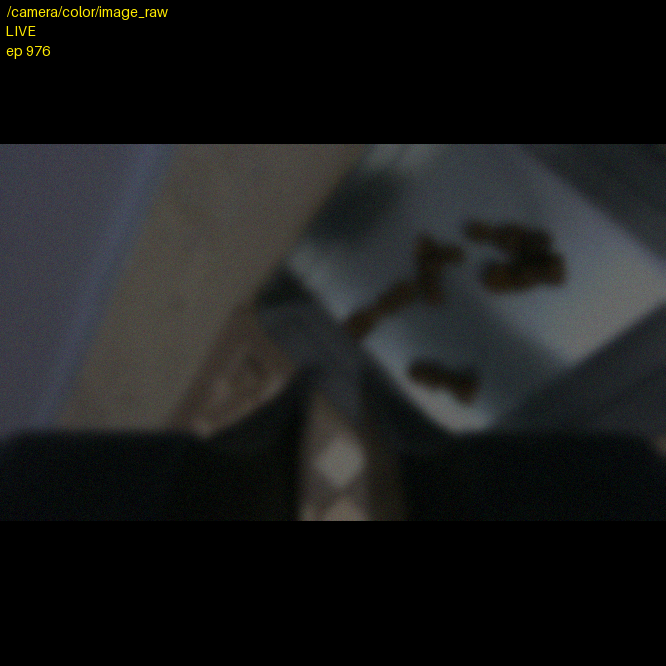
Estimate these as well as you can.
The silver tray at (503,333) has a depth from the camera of 19.9 cm.
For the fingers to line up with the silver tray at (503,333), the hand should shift 9.7 cm to the right.
